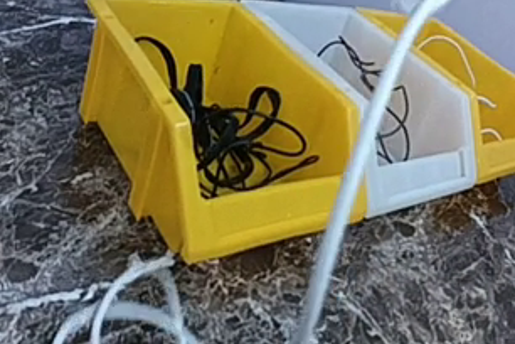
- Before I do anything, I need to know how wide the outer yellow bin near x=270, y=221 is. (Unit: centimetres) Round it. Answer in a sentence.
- The real width of the outer yellow bin near x=270, y=221 is roughly 16 centimetres.
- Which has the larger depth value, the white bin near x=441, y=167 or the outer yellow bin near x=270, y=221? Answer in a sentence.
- As for the white bin near x=441, y=167 and the outer yellow bin near x=270, y=221, the farther away is the white bin.
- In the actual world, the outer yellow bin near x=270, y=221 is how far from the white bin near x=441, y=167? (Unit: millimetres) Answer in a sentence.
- The real-world distance between the outer yellow bin near x=270, y=221 and the white bin near x=441, y=167 is approximately 151 millimetres.
